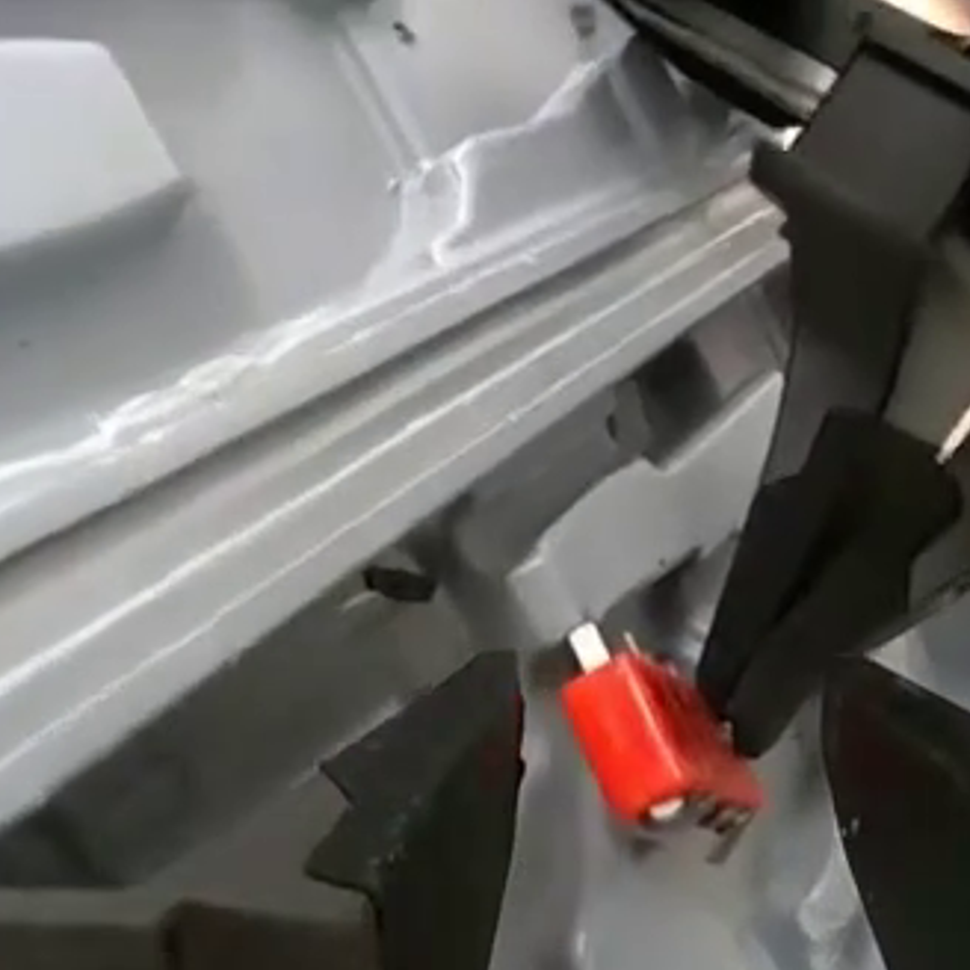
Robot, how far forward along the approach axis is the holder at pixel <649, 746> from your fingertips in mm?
13mm
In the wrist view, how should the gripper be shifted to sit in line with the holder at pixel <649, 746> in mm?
Left by 1mm, down by 16mm
